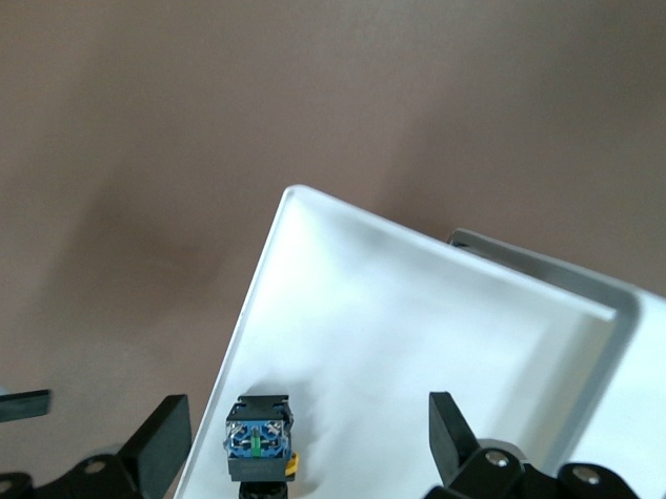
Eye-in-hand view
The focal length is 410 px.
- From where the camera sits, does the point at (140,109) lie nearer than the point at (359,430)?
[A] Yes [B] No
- [B] No
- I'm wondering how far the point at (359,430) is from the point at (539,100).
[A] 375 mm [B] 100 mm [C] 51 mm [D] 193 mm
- [A] 375 mm
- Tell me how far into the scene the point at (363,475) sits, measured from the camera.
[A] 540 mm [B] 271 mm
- [B] 271 mm
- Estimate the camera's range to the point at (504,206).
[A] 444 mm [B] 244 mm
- [A] 444 mm
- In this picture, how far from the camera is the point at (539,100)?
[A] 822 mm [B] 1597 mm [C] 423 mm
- [C] 423 mm
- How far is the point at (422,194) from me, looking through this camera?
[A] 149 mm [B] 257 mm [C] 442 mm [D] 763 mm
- [C] 442 mm
